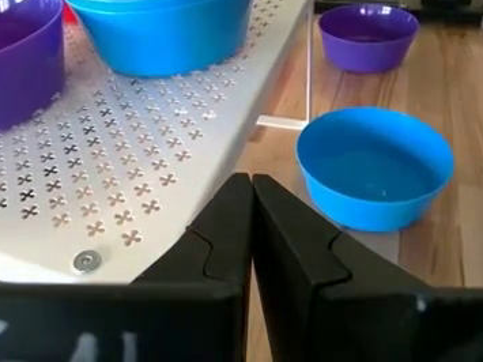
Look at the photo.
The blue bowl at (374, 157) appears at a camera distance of 40.6cm.
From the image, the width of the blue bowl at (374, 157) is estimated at 11.6cm.
